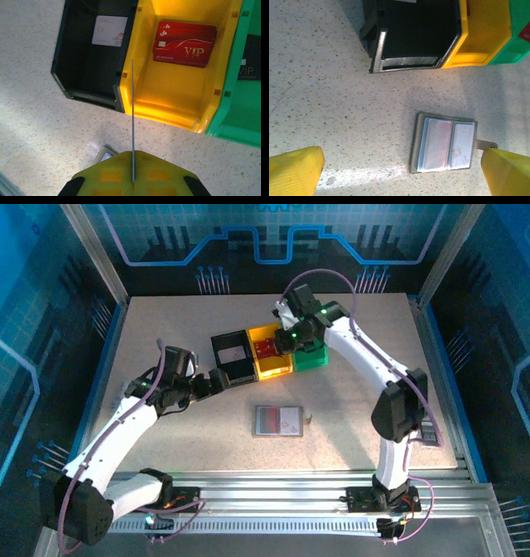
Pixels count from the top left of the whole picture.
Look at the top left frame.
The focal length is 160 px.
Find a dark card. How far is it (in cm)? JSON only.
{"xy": [249, 61], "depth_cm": 22.7}
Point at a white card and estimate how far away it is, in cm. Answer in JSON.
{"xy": [109, 30], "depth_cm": 29.7}
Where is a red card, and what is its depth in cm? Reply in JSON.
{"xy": [184, 43], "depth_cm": 25.3}
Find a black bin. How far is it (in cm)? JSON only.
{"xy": [82, 61], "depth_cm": 29.3}
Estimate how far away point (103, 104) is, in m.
0.268
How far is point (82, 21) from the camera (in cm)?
27.4
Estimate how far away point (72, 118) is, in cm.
32.7
